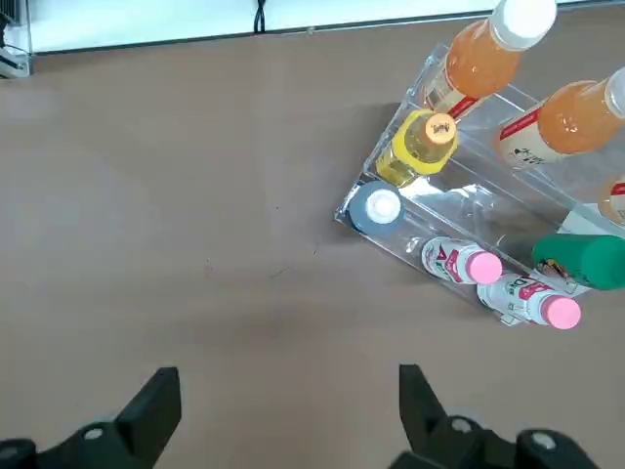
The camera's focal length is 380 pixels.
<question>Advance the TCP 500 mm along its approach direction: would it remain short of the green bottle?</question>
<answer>no</answer>
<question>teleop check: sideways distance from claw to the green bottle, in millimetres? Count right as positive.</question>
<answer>326</answer>
